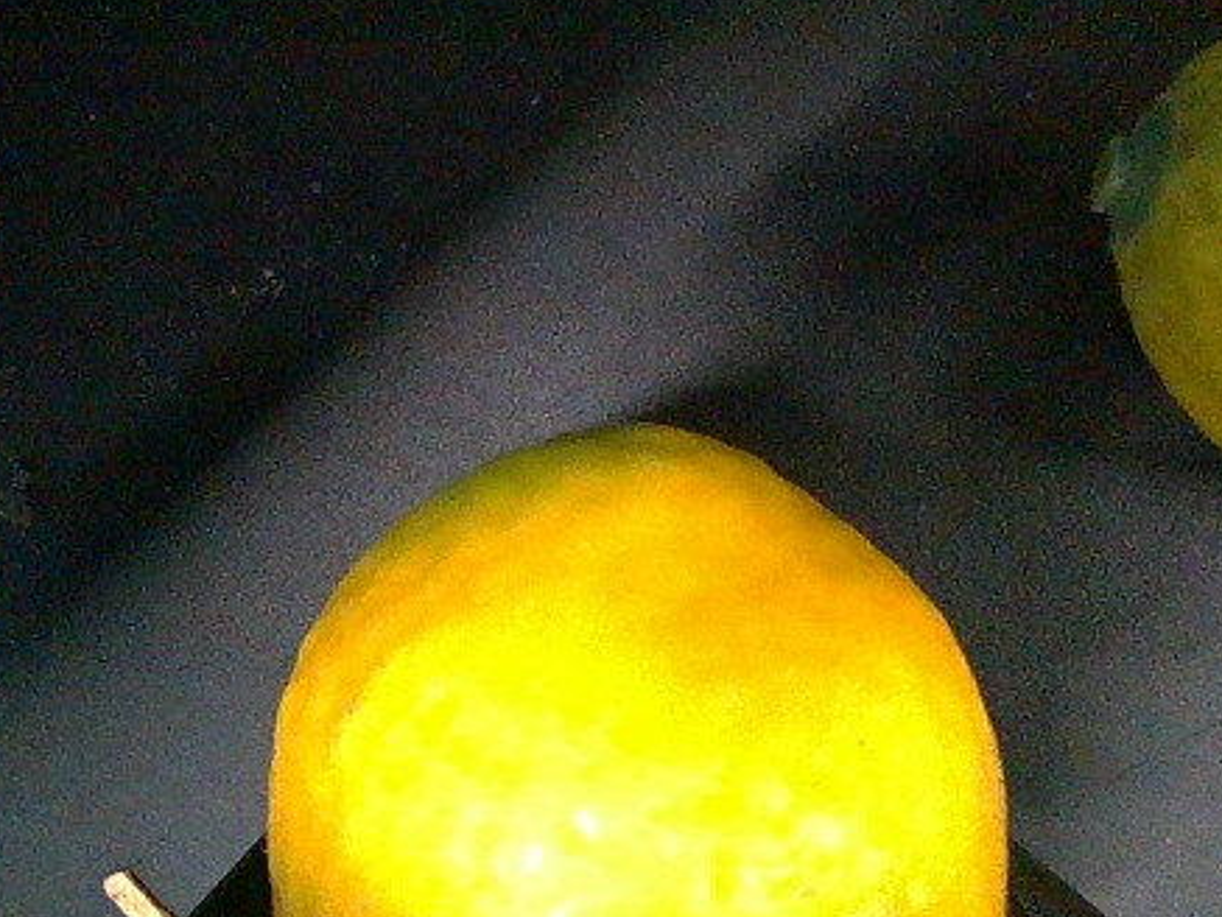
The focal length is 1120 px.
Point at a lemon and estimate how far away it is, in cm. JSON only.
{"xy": [627, 848], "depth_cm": 6.0}
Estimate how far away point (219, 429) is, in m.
0.115
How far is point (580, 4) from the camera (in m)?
0.102
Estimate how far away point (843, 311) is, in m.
0.104
